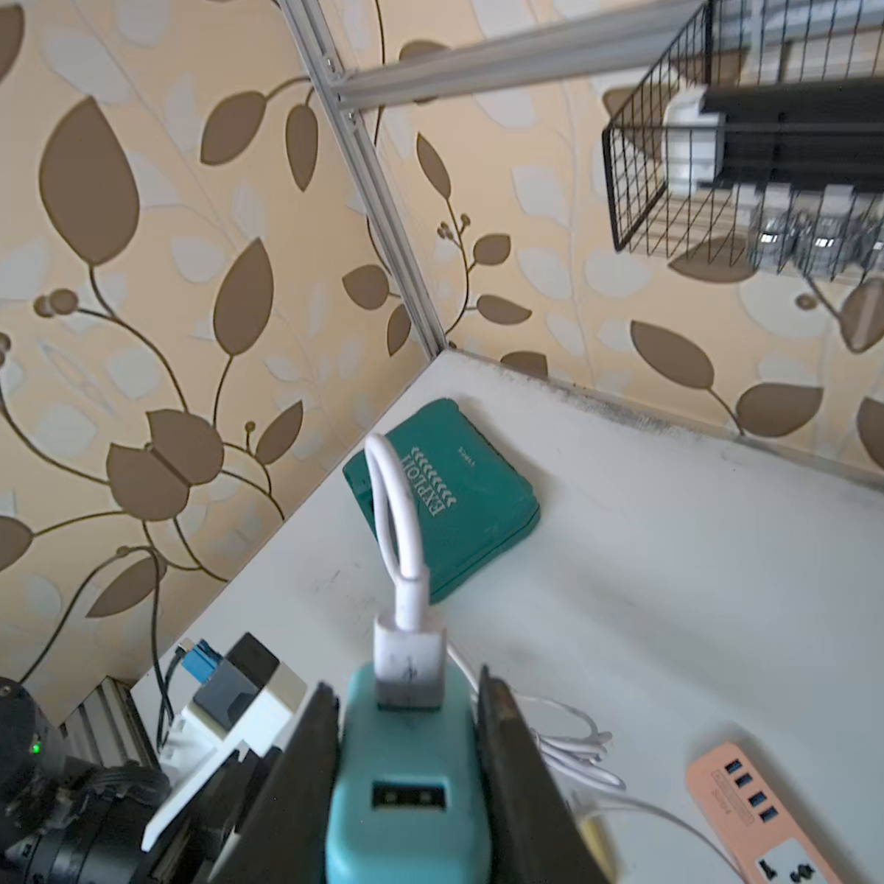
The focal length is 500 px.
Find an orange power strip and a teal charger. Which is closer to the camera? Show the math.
Orange power strip: pixel (759, 826), depth: about 35.7 cm
Teal charger: pixel (410, 826), depth: about 6.9 cm
Depths: 6.9 < 35.7
Answer: teal charger
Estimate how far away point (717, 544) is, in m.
0.522
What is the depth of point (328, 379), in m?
0.828
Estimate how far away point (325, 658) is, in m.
0.611
